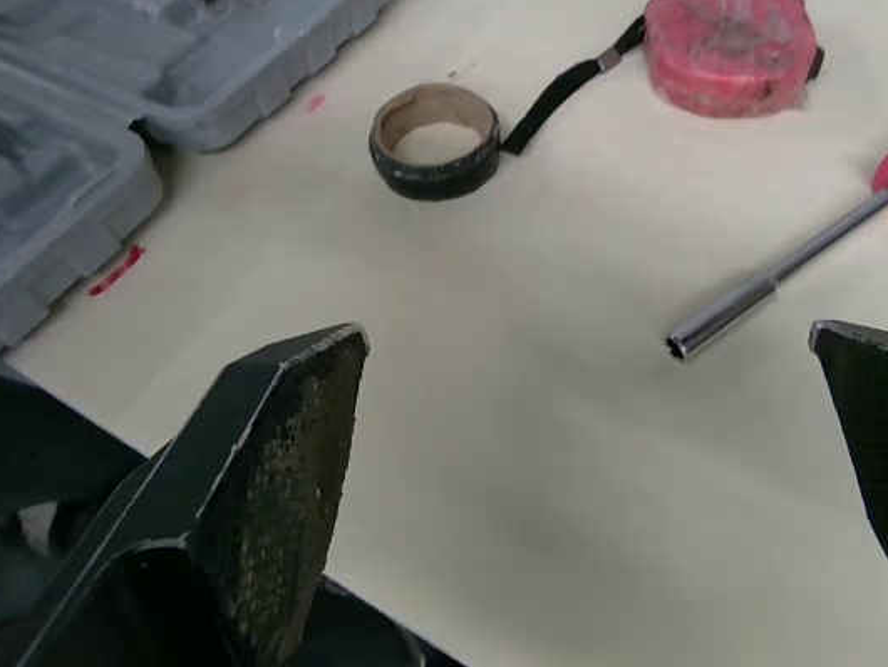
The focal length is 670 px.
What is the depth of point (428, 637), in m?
0.142
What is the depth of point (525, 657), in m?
0.138
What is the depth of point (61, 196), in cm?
20.2
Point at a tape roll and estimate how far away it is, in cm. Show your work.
Position in the image: (428, 104)
Edges: (369, 142), (500, 142)
Size in the image = 500 - 369 = 131 px
Actual size ≈ 4.1 cm
Distance = focal length × actual size / size in the image = 670 × 4.1 / 131 = 21.0 cm
